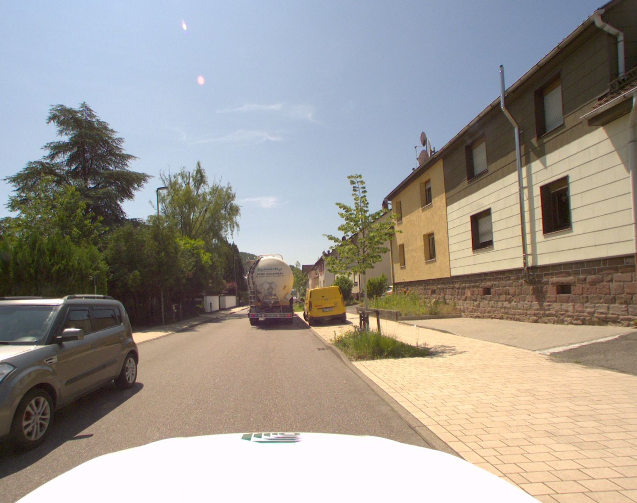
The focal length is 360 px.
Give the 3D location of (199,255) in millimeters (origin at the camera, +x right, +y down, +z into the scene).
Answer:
(-8927, 280, 25831)

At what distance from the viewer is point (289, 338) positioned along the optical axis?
13311mm

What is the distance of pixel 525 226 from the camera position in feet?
41.5

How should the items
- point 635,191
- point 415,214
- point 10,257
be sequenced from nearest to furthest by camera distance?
point 635,191 → point 10,257 → point 415,214

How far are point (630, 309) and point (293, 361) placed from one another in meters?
7.87

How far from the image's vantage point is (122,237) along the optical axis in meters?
18.7

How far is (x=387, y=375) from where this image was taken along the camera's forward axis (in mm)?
6665

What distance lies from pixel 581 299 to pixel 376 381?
24.7ft

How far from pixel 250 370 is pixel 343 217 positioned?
5.06 m

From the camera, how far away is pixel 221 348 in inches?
412

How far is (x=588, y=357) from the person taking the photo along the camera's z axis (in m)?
7.40

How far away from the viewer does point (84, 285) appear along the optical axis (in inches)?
461

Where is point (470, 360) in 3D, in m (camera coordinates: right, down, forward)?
(3.00, 2.20, 7.58)

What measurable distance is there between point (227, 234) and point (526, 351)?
34.9 metres

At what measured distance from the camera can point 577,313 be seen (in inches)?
427

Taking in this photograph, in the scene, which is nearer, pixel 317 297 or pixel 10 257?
pixel 10 257

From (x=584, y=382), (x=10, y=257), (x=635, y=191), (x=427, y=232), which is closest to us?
(x=584, y=382)

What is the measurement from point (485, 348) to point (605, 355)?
6.84 feet

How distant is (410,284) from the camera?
2306 centimetres

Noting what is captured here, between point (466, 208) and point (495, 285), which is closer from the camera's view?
point (495, 285)

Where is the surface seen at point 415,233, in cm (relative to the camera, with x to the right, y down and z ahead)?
(532, -91, 2184)

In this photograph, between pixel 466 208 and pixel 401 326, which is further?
pixel 466 208

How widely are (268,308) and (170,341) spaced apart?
6.54 m
